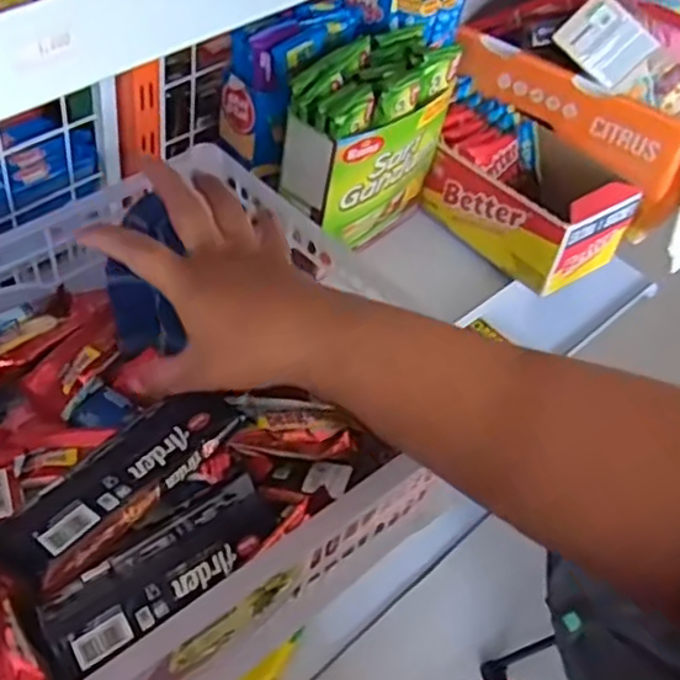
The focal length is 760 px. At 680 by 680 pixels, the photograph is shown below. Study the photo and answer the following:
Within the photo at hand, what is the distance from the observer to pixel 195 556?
17.22 inches

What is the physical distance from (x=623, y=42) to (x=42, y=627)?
2.271ft

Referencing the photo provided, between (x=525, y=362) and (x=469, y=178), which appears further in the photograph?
(x=469, y=178)

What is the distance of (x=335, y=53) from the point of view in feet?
2.15

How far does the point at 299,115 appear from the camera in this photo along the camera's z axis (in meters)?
0.62

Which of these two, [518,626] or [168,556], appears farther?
[518,626]

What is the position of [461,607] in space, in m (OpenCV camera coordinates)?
(0.211, 0.484, 1.418)

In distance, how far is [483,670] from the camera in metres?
1.43

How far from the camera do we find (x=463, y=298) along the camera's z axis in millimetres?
820

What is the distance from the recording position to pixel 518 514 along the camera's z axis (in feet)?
1.30

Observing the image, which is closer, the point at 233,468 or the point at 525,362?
the point at 525,362

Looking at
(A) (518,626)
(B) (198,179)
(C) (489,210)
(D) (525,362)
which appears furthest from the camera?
(A) (518,626)

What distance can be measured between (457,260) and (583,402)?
44.5 cm

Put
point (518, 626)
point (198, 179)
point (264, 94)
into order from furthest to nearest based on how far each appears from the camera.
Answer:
point (518, 626) → point (264, 94) → point (198, 179)

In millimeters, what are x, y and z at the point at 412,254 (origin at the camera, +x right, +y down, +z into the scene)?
(74, -92, 838)

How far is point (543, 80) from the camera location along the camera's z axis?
0.77m

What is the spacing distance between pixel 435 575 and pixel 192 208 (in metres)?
1.13

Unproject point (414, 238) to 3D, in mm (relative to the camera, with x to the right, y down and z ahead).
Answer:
(76, -108, 829)

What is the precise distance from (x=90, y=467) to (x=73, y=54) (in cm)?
27.7

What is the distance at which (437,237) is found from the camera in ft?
2.67

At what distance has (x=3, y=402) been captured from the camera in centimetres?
51.2

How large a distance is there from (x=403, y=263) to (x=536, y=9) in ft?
0.96

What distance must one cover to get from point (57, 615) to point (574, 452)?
0.27 m
